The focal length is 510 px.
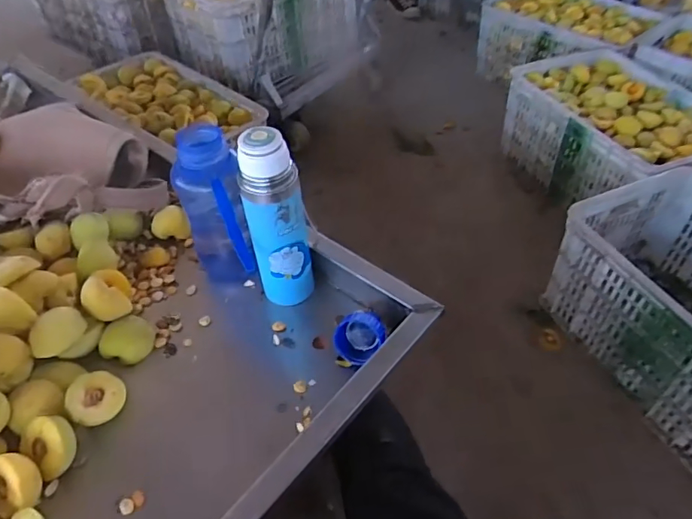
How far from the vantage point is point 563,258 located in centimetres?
111.4

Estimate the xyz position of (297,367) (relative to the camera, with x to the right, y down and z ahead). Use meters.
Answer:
(-0.059, 0.132, 0.620)

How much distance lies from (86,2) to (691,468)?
2058 mm

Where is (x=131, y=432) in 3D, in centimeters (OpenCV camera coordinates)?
(-23.4, 19.0, 56.5)

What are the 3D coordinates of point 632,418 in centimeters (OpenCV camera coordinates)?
(62.1, 34.4, 106.5)

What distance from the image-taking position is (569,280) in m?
1.134

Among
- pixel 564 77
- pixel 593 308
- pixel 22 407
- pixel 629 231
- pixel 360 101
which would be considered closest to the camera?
pixel 22 407

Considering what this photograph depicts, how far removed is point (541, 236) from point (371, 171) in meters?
0.576

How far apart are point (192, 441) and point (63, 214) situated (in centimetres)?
40.0

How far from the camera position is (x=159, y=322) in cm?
66.8

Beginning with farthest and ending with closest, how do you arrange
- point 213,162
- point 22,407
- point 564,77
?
point 564,77
point 213,162
point 22,407

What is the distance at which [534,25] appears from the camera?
5.684 feet

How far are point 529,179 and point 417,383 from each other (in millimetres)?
876

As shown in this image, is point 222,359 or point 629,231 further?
point 629,231

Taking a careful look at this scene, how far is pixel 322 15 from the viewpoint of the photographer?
5.574 ft

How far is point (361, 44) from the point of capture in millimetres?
1858

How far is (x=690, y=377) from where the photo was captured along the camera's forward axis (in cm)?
92.3

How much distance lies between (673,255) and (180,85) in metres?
1.472

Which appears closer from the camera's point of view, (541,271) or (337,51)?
(541,271)

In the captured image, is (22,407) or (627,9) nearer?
(22,407)

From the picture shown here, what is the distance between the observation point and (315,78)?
177.1 centimetres

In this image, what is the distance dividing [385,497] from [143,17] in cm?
174.1

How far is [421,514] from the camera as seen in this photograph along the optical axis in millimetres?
598
